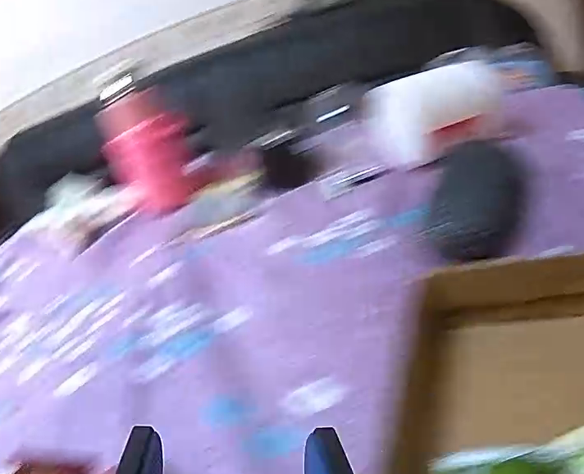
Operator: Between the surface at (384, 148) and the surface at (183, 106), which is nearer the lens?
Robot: the surface at (384, 148)
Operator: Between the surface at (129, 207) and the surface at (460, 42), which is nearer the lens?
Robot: the surface at (129, 207)
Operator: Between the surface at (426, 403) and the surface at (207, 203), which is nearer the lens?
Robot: the surface at (426, 403)
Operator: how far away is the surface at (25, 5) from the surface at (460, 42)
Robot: 1478 mm
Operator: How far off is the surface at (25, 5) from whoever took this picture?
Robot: 1527 mm
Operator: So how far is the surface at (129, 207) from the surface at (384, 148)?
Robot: 328 mm
